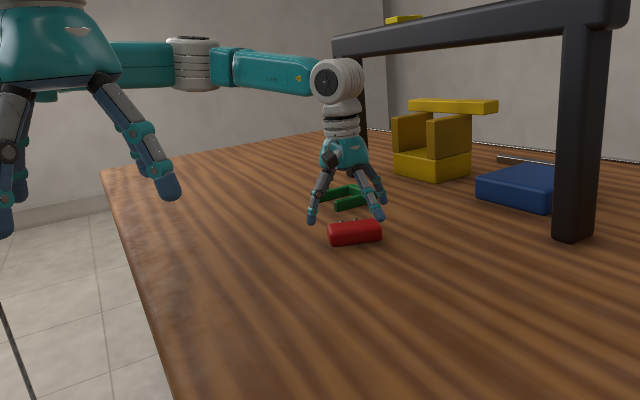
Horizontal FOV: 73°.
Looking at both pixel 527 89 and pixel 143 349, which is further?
pixel 527 89

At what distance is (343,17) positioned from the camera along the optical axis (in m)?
5.146

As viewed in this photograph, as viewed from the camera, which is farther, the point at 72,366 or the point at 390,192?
the point at 72,366

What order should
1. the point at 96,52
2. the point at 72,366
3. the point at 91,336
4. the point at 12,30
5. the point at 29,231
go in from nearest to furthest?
the point at 12,30 < the point at 96,52 < the point at 72,366 < the point at 91,336 < the point at 29,231

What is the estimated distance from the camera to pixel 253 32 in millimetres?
4671

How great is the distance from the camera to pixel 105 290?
265.3cm

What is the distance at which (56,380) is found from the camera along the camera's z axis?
187.1 centimetres

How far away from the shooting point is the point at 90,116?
13.448 feet

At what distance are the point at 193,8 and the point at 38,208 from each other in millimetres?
2418

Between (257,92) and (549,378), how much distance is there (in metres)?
4.723

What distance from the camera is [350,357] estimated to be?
1.497 feet

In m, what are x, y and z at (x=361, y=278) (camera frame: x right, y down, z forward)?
(0.059, 0.112, 0.619)

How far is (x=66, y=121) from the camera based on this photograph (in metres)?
4.014

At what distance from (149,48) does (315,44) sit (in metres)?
4.602

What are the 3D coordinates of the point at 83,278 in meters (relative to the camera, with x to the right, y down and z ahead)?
(-1.548, 0.514, 2.854)

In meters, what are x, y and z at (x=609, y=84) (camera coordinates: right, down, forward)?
(2.357, -0.940, 3.549)

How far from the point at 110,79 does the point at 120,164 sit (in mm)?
4415

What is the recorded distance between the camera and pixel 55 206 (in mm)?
4108

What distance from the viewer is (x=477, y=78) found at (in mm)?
4680

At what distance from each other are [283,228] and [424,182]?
396 mm

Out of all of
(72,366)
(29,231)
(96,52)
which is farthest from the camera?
(29,231)

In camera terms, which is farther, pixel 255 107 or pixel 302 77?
pixel 255 107

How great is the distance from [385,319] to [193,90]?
1.716 ft
